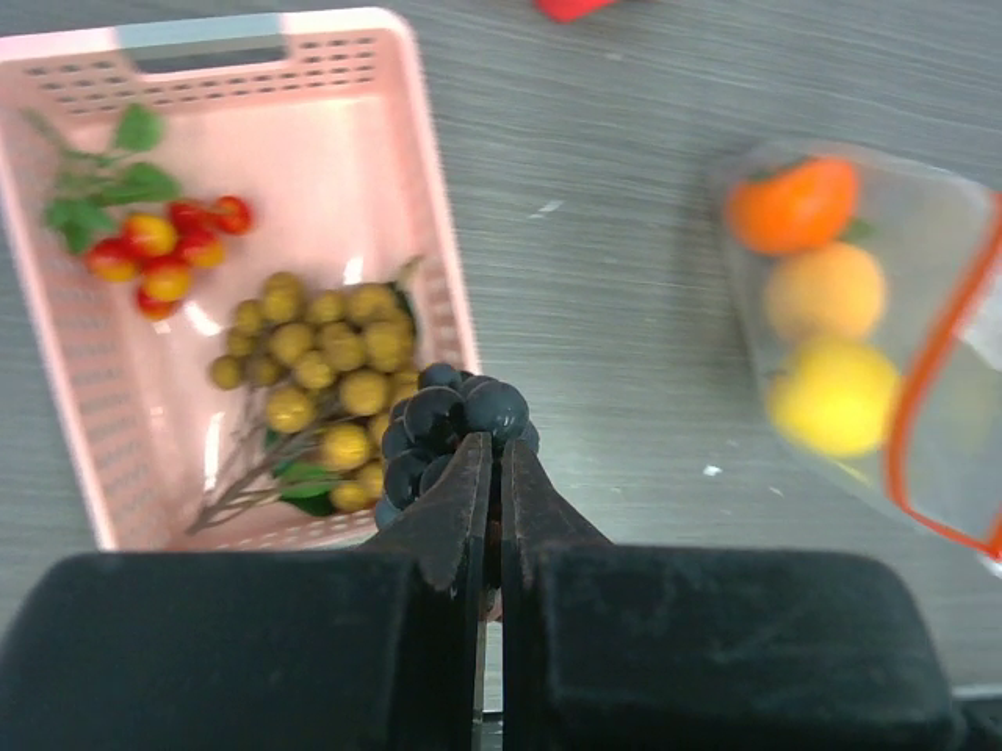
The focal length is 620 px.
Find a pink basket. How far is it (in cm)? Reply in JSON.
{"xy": [321, 133], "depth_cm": 39.7}
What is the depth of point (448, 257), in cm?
34.1
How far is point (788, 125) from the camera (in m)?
0.482
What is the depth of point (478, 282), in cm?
43.1
